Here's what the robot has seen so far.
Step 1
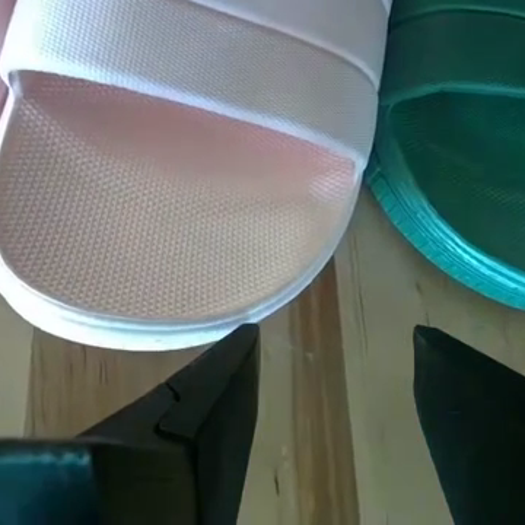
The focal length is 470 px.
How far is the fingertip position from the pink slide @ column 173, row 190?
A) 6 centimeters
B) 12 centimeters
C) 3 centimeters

A) 6 centimeters

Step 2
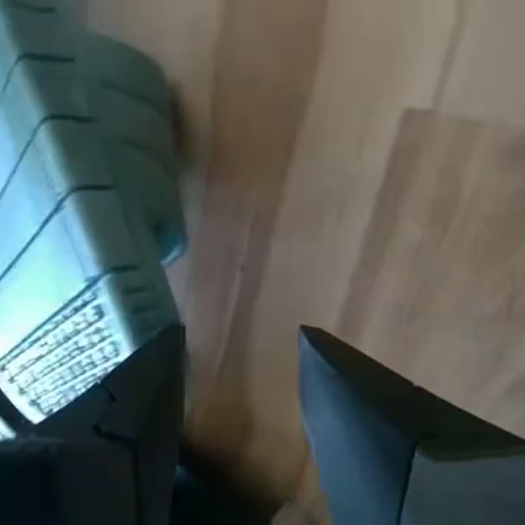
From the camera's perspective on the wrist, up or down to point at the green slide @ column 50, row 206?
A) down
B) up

B) up

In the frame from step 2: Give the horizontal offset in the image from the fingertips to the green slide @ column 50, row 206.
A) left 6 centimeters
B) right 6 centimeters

A) left 6 centimeters

